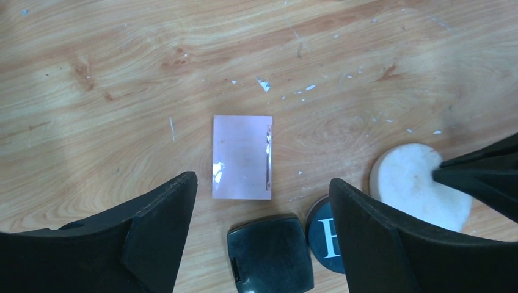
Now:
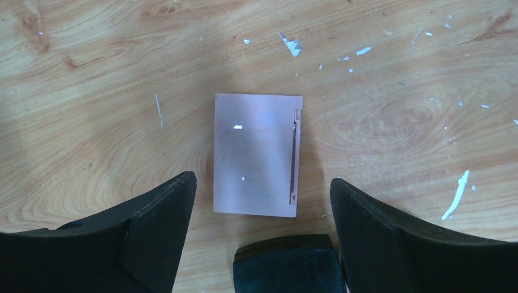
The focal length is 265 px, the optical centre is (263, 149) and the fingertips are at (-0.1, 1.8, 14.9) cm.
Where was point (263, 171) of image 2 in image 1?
[246, 168]
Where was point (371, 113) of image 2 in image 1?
[318, 127]
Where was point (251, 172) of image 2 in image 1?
[238, 169]
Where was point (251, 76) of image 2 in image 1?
[237, 104]
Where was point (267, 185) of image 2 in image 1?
[250, 177]
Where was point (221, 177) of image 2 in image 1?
[218, 173]
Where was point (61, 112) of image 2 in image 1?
[98, 131]
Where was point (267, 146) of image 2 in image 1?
[249, 150]
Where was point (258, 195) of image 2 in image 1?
[243, 185]
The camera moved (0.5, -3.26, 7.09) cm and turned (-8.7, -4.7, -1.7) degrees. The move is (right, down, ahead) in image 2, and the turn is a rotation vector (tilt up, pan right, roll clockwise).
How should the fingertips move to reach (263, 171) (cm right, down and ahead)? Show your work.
Same point in image 1: (246, 168)
Lens distortion: small
With the camera's turn undone = (246, 168) rotated by (8.7, 4.7, 1.7) degrees = (268, 127)
Disparity in y = 127 - 171 = -44 px
Pixels from centre = 127 - 149 = -22 px
Depth = (focal length · move down - pixels from centre · move ahead) / disparity = (265 · (-3.26) - (-22) · 7.09) / (-44) = (-863.9 - (-155.98)) / (-44) = -707.92 / (-44) = 16.1 cm
Right of the camera = (x - centre x) · depth / focal length = (263 - 263) · 16.1 / 265 = 0.0 cm
Down from the camera = (y - centre y) · depth / focal length = (171 - 149) · 16.1 / 265 = 1.3 cm
From the fingertips = (right, down, depth) - fingertips = (0.0, 1.3, 16.1) - (-0.1, 1.8, 14.9) = (0.1, -0.5, 1.2) cm
Is that point where the fingertips would close? maybe
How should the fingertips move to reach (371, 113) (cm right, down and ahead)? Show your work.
Same point in image 1: (318, 127)
Lens distortion: small
With the camera's turn undone = (318, 127) rotated by (8.7, 4.7, 1.7) degrees = (344, 87)
Disparity in x = 344 - 371 = -27 px
Pixels from centre = 344 - 263 = 81 px
Depth = (focal length · move right - pixels from centre · move ahead) / disparity = (265 · 0.5 - 81 · 7.09) / (-27) = (132.5 - 574.29) / (-27) = -441.79 / (-27) = 16.4 cm
Right of the camera = (x - centre x) · depth / focal length = (371 - 263) · 16.4 / 265 = 6.7 cm
Down from the camera = (y - centre y) · depth / focal length = (113 - 149) · 16.4 / 265 = -2.2 cm
From the fingertips = (right, down, depth) - fingertips = (6.7, -2.2, 16.4) - (-0.1, 1.8, 14.9) = (6.8, -4.0, 1.5) cm
Is that point where the fingertips would close? no
